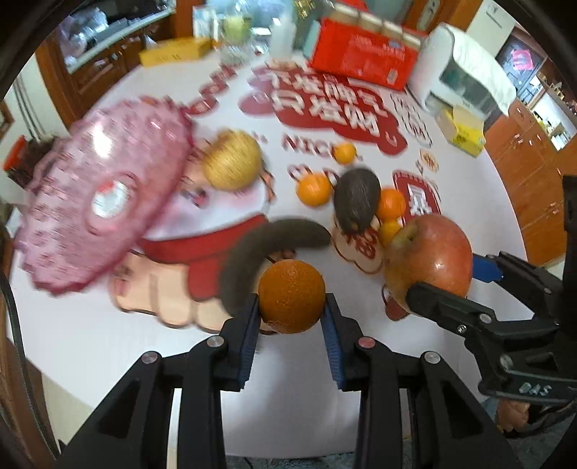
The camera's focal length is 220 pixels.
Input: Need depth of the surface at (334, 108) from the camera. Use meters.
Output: 0.350 meters
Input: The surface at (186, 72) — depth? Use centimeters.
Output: 35.0 centimeters
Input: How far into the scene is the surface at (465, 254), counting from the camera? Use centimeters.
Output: 9.7 centimeters
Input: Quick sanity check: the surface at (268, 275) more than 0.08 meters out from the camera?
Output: yes
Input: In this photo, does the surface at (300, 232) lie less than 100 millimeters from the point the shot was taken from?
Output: no
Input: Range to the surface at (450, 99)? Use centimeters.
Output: 36.9 centimeters
